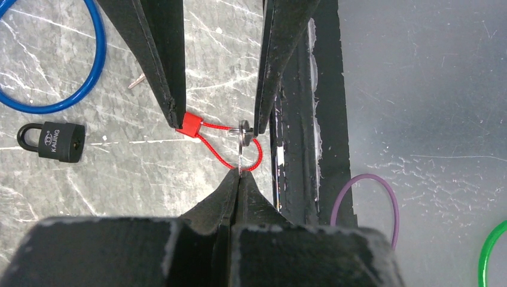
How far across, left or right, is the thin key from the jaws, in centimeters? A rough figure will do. 18 centimetres to the left
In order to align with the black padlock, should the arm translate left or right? left
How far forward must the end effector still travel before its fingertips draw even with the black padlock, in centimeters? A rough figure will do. ~14 centimetres
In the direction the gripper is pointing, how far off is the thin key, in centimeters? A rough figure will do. ~24 centimetres
